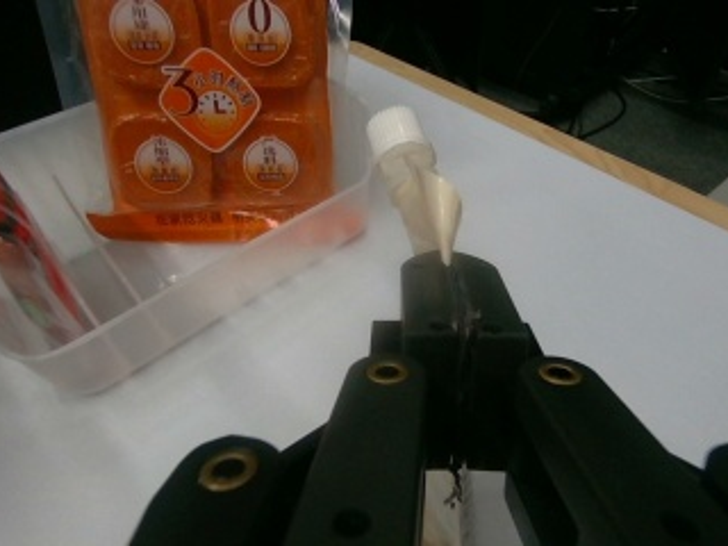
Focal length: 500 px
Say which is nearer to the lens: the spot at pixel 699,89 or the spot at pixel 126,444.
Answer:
the spot at pixel 126,444
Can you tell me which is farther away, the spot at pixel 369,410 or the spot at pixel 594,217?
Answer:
the spot at pixel 594,217
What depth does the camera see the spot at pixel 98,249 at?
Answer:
approx. 35.8 centimetres
